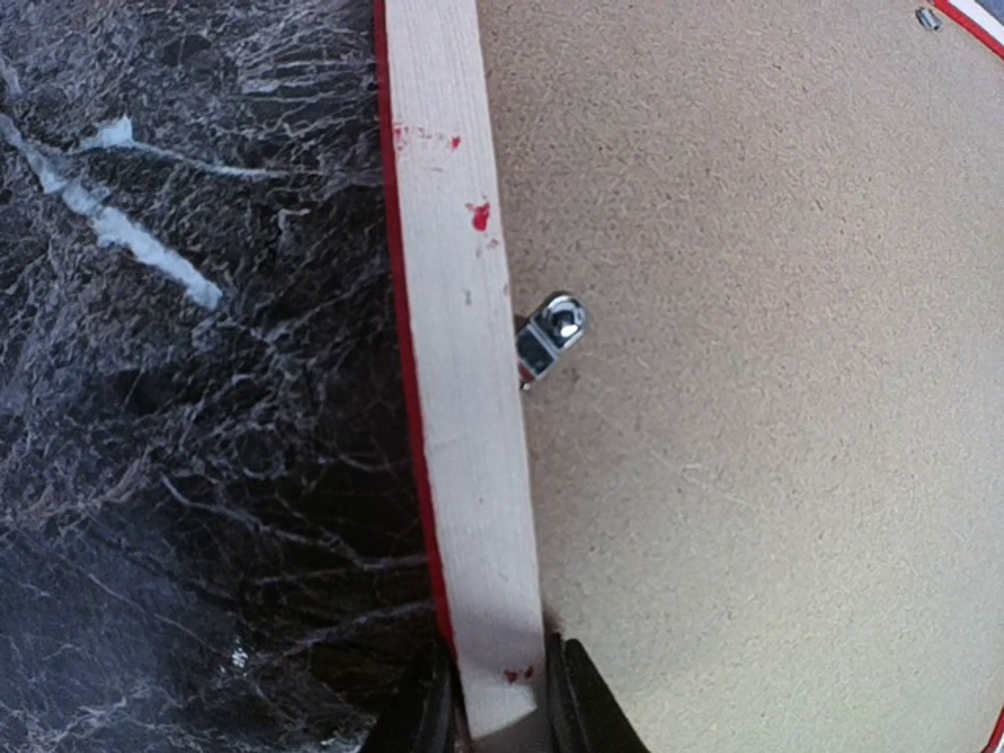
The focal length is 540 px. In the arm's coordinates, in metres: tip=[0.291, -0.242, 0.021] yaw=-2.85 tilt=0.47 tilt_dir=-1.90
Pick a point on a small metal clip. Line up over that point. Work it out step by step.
Small metal clip: pixel (556, 325)
Where the gripper would land: (501, 663)
Gap right in the image ≈ 0.013 m
Gap up in the image ≈ 0.063 m
Image right, in the arm's axes = (cos(yaw), sin(yaw)) = (cos(-2.85), sin(-2.85)) = (-0.958, -0.287)
Image up, in the arm's axes = (-sin(yaw), cos(yaw)) = (0.287, -0.958)
Move = gap right × image right + gap up × image up = 0.013 × (-0.958, -0.287) + 0.063 × (0.287, -0.958) = (0.006, -0.064) m
Goal = tip + move = (0.291, -0.242) + (0.006, -0.064) = (0.297, -0.306) m
Length of the move = √(0.006² + (-0.064)²) = 0.064 m
Lined up before the move (within 0.02 m)? 0.064 ≥ 0.02, so no
